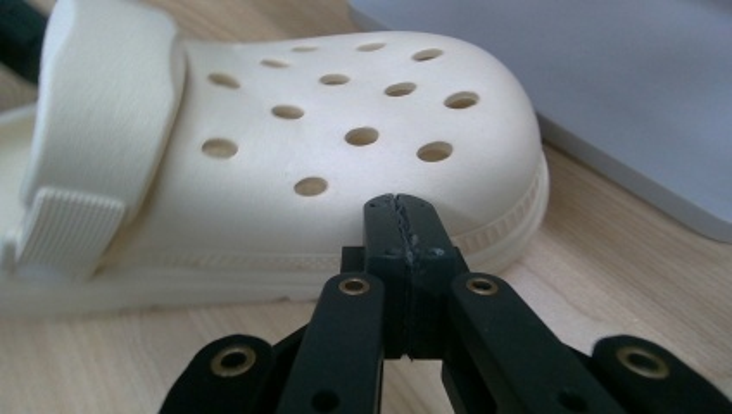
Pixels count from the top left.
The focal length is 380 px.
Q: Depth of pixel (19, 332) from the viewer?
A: The depth is 17.3 cm.
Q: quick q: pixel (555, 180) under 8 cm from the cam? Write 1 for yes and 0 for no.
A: 0
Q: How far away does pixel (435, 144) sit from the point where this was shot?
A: The depth is 11.9 cm.
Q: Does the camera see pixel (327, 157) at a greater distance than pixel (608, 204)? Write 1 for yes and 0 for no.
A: 0
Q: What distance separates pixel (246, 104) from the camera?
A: About 12.7 cm from the camera.
